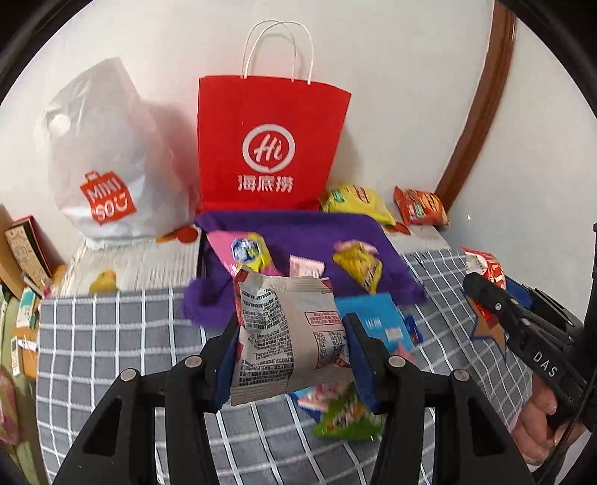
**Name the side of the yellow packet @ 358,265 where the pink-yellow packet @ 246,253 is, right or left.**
left

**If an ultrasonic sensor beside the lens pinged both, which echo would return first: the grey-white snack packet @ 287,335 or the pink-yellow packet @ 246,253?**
the grey-white snack packet

